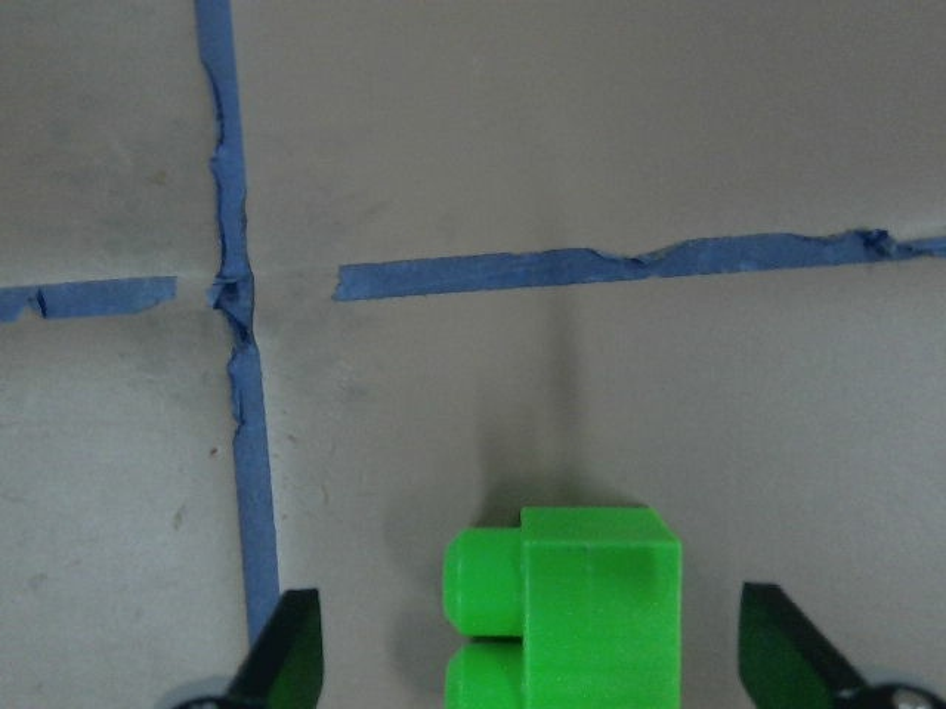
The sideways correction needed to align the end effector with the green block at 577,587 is 0.012 metres to the right.
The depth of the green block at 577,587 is 0.165 metres.
